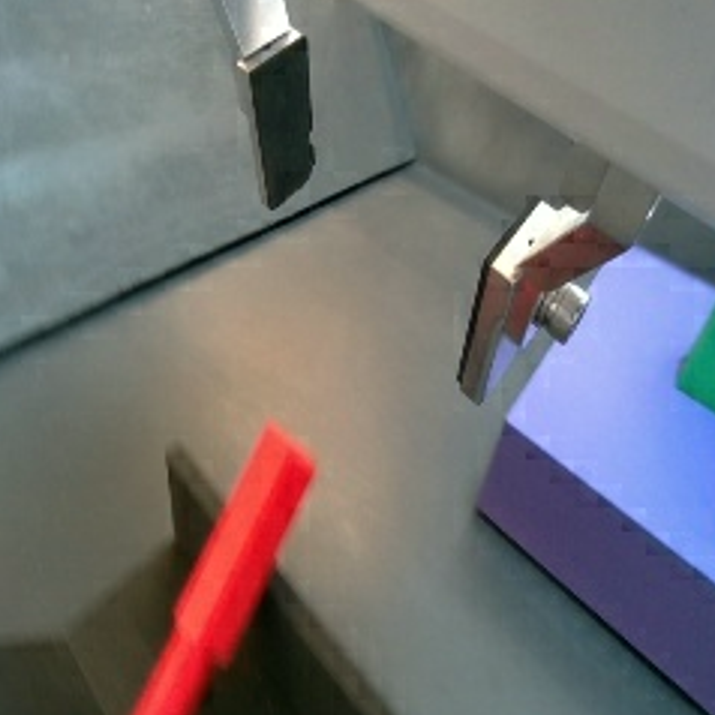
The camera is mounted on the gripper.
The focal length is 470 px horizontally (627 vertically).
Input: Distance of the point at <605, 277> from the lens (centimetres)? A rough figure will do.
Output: 33
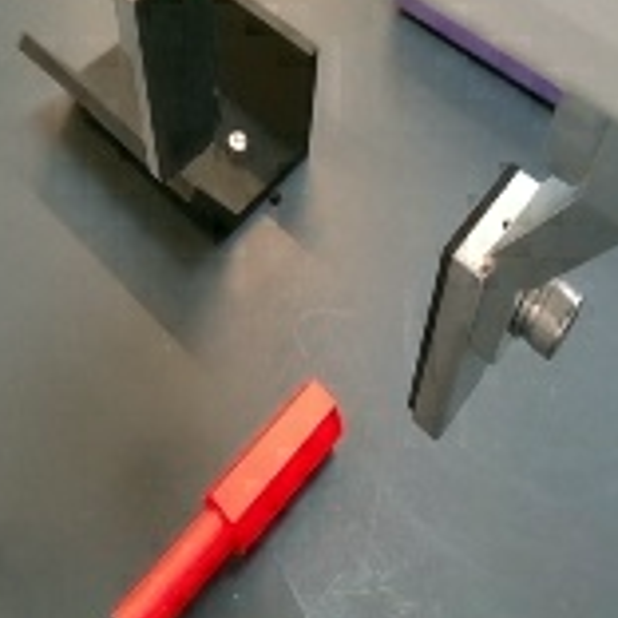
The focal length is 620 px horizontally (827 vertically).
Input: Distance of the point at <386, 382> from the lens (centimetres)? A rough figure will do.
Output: 27
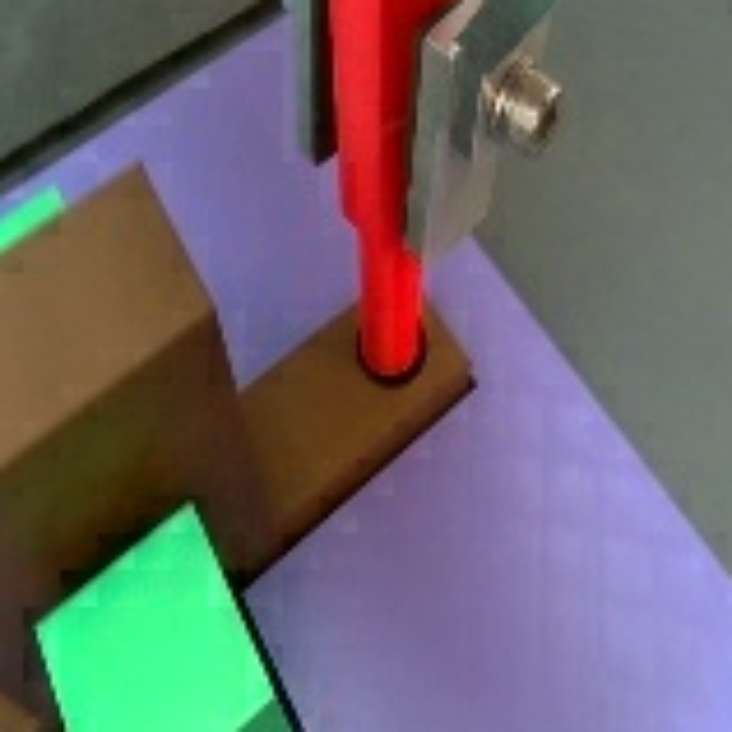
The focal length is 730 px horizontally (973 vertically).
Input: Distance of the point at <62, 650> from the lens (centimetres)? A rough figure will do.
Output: 12
